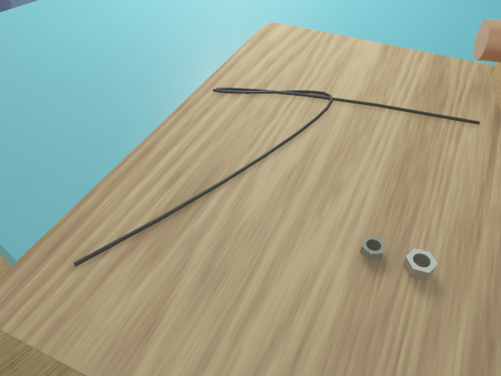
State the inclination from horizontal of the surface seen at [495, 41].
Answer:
69°
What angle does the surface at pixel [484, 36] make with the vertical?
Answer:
0°
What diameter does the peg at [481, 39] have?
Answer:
4.0cm
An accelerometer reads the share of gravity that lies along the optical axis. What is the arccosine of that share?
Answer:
46°
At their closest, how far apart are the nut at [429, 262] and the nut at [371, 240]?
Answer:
1.6cm
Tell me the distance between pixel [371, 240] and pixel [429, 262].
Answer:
4.3cm
